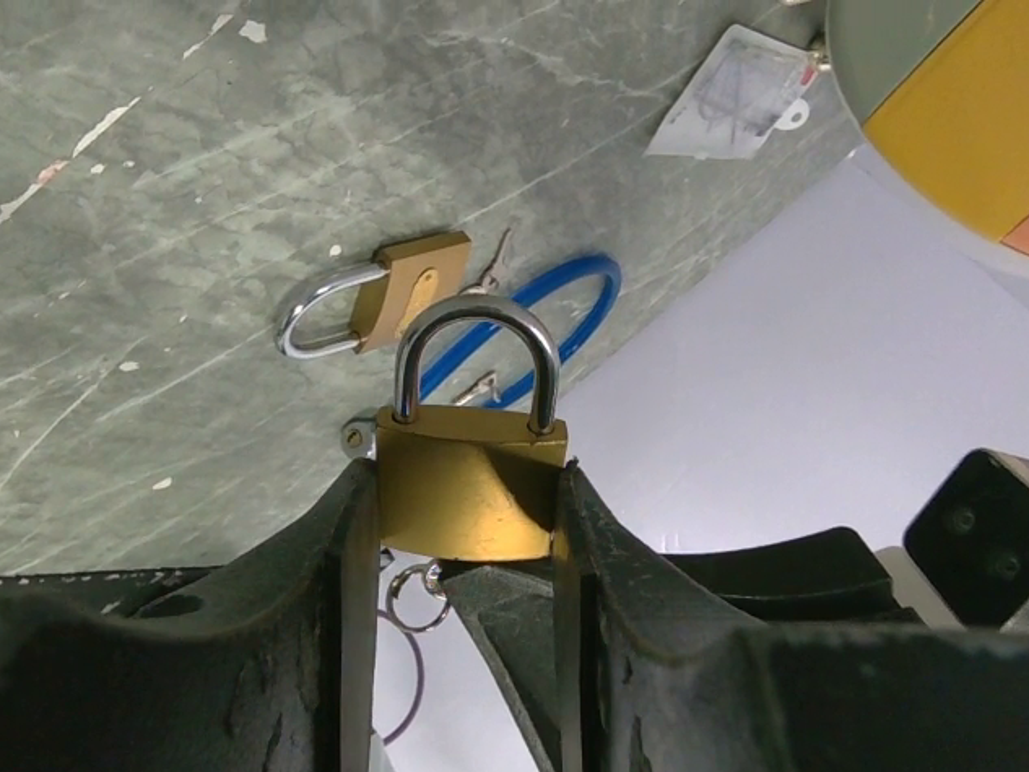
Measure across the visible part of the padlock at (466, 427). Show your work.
True span ≈ 3.6 cm
Opposite edges: (377, 427), (564, 427)
Span in the image = 564 − 377 = 187 px
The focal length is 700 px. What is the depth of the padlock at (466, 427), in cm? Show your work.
Depth = focal length × true span ÷ span in the image = 700 × 3.6 ÷ 187 = 13.5 cm
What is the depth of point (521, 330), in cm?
12.3
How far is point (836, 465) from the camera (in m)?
0.75
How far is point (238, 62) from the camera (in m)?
0.20
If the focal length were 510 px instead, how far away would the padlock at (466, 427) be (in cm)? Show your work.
Depth = focal length × true span ÷ span in the image = 510 × 3.6 ÷ 187 = 9.8 cm
